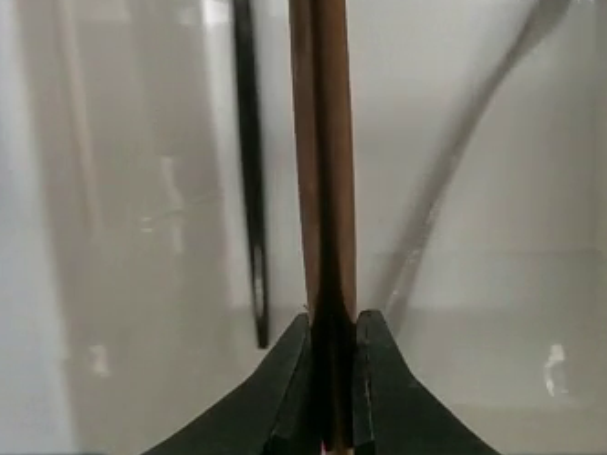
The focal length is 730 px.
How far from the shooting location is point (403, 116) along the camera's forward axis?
0.223 m

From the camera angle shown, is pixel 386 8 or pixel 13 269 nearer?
pixel 386 8

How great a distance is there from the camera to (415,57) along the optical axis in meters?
0.218

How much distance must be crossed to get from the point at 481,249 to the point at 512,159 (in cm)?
3.0

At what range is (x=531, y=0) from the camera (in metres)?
0.206

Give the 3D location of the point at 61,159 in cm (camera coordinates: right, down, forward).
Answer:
(-5.4, -1.5, 16.7)

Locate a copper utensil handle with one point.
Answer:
(319, 64)

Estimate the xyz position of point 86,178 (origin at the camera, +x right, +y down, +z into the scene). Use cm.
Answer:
(-5.1, -1.2, 17.5)

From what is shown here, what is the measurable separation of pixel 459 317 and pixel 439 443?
0.157 metres

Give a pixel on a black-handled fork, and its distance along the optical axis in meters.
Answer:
[249,64], 0.232 meters

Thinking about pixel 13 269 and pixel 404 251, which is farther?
pixel 13 269

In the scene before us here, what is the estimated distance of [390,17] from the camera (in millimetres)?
218

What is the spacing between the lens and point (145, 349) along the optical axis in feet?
0.656

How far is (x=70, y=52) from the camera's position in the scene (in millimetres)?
169

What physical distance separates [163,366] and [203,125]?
0.077 metres

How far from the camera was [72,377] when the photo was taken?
0.171m

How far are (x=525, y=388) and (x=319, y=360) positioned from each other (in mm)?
138

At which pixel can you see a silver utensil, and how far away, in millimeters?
(511, 64), 211 millimeters

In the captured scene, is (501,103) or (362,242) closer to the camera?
(501,103)

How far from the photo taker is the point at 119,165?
0.619 feet
